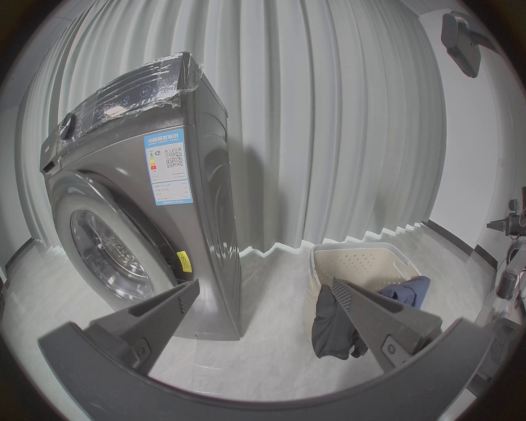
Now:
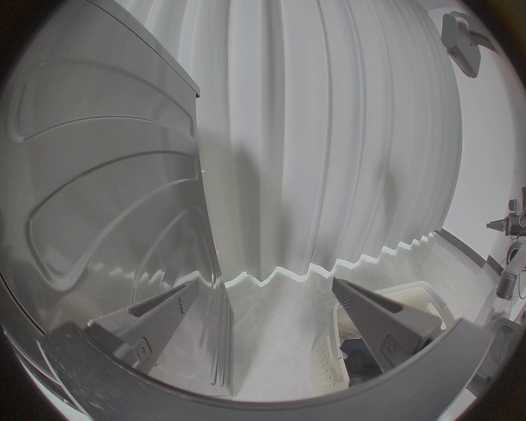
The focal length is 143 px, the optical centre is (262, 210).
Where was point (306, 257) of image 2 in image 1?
[298, 233]
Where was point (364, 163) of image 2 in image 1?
[342, 160]
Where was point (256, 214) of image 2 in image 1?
[260, 196]
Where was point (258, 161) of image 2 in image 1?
[262, 159]
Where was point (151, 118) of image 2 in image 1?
[219, 135]
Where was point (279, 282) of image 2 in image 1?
[278, 254]
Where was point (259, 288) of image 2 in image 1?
[262, 258]
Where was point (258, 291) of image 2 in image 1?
[261, 260]
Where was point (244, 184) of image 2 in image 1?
[252, 175]
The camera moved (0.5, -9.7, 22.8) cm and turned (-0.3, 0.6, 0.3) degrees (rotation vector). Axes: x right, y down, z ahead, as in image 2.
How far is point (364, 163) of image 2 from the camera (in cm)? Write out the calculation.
Match in image 1: (342, 160)
Lens distortion: too large to triangulate
Estimated depth ≈ 58.4 cm
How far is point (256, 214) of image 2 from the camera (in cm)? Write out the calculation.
Match in image 1: (260, 196)
Lens distortion: small
With the camera's turn undone = (260, 196) rotated by (0.3, -0.6, -0.3) degrees = (258, 195)
Disparity in y = 195 - 214 = -19 px
Pixels from centre = 195 - 210 = -15 px
Depth = (focal length · move down - pixels from centre · move ahead) / disparity = (143 · (-9.7) - (-15) · 22.8) / (-19) = (-1387.1 - (-342)) / (-19) = -1045.1 / (-19) = 55.0 cm
